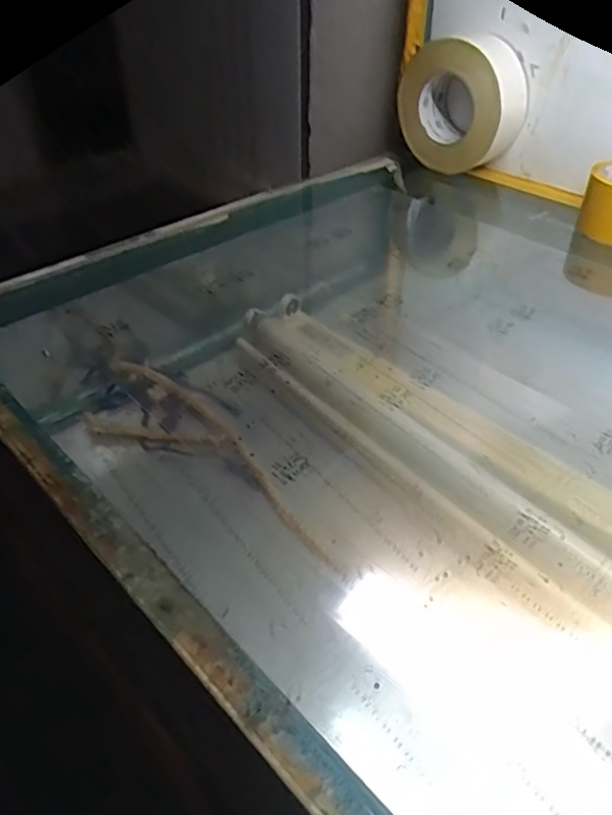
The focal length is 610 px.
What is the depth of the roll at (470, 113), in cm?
70.8
